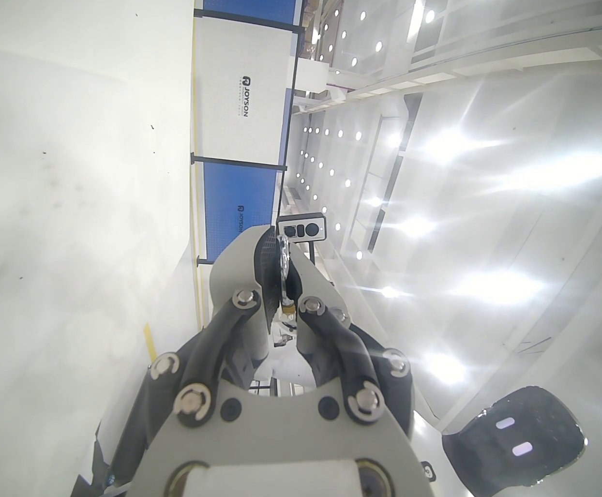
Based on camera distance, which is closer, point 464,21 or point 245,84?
point 245,84

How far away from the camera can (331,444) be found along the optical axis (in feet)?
0.179

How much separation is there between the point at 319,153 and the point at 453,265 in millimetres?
5178

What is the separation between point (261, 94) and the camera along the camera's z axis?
234.8 cm

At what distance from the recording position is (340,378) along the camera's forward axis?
71 mm

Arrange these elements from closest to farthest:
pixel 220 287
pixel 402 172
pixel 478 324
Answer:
pixel 220 287
pixel 478 324
pixel 402 172

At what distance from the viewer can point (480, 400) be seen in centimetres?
368.2

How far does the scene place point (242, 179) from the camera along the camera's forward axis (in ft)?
9.094

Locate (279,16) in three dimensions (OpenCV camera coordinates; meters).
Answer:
(-0.196, -2.155, 2.034)

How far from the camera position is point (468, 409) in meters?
3.816

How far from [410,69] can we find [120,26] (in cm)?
585.9

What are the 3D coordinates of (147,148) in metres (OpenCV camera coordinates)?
(-0.223, -0.146, 0.319)

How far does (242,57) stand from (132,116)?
8.450 ft

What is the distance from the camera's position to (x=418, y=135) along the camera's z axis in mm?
4677

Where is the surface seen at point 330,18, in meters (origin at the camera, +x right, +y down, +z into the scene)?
(0.820, -6.243, 5.988)

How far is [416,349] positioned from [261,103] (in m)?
5.058

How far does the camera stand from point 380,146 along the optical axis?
215.23 inches

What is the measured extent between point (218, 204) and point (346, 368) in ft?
10.094

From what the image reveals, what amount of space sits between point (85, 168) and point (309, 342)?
0.250 m

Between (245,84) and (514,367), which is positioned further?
(514,367)

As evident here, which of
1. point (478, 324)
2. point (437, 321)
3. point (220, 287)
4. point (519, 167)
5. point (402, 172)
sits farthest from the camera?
point (402, 172)

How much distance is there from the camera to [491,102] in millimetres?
3586

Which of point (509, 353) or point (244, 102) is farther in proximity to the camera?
point (509, 353)
